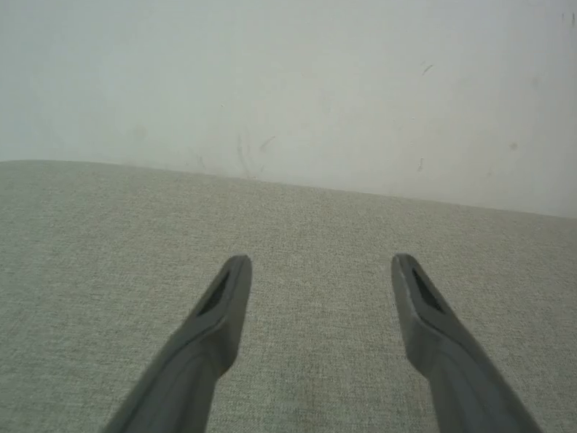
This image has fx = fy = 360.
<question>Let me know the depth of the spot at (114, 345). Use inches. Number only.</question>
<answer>7.8</answer>
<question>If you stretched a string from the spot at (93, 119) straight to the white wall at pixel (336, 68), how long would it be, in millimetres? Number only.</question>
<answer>338</answer>
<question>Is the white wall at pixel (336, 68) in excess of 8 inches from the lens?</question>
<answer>Yes.</answer>
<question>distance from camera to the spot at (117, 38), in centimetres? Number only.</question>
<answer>46.1</answer>
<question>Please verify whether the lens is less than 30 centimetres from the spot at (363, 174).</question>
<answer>No.</answer>
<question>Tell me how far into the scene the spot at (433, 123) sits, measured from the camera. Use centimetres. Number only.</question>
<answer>47.4</answer>
